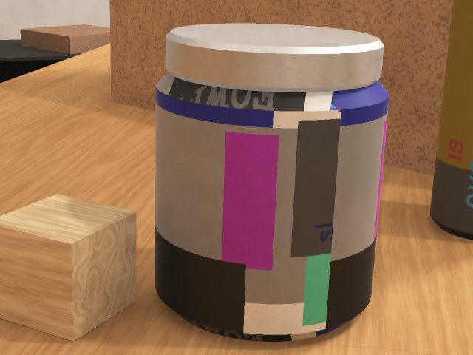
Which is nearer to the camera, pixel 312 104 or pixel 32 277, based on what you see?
pixel 312 104

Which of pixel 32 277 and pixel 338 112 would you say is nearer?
pixel 338 112

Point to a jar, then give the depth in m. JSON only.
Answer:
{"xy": [268, 177], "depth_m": 0.257}

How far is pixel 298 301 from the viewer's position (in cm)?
27.1

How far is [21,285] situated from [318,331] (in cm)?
10.9

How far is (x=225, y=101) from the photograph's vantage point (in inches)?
10.05

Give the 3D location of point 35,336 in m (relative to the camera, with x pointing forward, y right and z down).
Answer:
(0.279, -0.072, 0.057)

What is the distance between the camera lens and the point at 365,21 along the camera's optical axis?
1.667ft

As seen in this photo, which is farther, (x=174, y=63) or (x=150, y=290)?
(x=150, y=290)

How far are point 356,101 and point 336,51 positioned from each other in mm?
19

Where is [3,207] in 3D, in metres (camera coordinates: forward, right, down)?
(0.412, -0.123, 0.016)

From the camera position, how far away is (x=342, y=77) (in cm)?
25.8

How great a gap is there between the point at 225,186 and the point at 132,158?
0.854 ft

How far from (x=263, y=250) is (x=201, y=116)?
5.0cm

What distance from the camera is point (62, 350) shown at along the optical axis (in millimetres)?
271

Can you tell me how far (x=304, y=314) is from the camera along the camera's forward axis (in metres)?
0.27

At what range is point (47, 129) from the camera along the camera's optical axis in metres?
0.58

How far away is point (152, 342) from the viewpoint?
0.28 m
